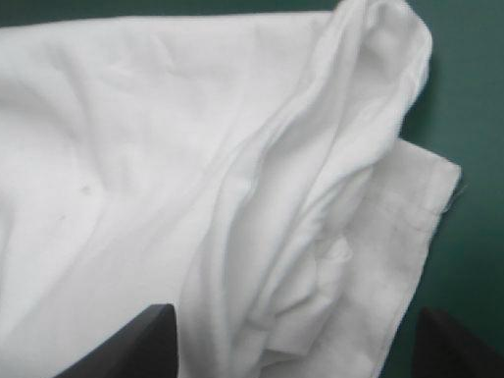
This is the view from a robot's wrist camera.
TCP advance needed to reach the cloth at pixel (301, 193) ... 4.1 centimeters
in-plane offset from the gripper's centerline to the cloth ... Right: 0.2 centimeters; up: 2.5 centimeters
